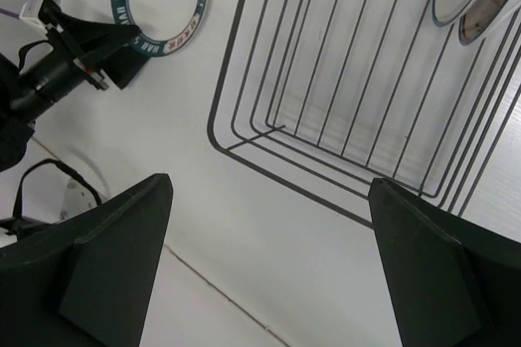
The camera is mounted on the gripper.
Q: Need the left-right offset of the rack at (343, 89) wrt the fingertips.
A: 8.4 cm right.
Q: The rack at (343, 89) — how far ahead of the fingertips along the approach axis?
A: 24.6 cm.
